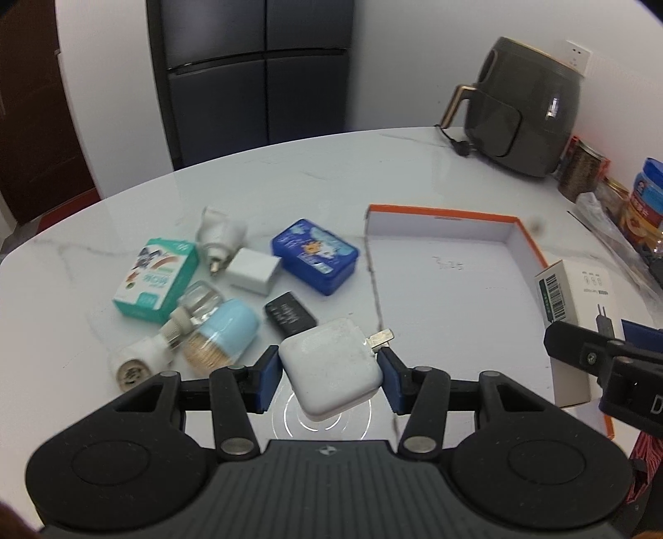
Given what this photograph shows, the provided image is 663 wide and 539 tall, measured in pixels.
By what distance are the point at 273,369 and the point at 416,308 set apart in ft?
0.786

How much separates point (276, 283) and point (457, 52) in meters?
1.009

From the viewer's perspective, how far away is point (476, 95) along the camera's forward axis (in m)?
0.531

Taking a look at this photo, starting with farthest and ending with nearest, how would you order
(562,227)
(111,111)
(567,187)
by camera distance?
(111,111)
(567,187)
(562,227)

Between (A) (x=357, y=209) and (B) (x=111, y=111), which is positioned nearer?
(A) (x=357, y=209)

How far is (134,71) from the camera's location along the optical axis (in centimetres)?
74.5

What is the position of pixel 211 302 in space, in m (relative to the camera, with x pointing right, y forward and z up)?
(-0.119, 0.295, -0.018)

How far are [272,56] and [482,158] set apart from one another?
3.165 feet

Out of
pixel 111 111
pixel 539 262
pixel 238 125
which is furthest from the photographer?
pixel 238 125

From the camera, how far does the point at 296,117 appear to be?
1.275m

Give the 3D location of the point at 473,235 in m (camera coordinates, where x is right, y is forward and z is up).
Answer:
(0.202, 0.406, 0.069)

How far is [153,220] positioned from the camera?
409 mm

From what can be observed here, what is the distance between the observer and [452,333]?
1.028ft

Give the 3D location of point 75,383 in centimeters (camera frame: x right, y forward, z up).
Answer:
(-28.0, 24.0, -10.9)

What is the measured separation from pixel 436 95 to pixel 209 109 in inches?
34.99

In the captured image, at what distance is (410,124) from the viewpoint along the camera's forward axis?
1121mm

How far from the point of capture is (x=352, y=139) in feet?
1.970

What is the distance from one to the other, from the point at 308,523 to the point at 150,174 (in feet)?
4.528

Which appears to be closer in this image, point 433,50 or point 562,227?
point 562,227

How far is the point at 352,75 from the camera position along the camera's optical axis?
4.149 ft

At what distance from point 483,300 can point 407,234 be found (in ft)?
0.437

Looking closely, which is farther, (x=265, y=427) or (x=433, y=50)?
(x=433, y=50)

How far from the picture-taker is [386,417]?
255mm
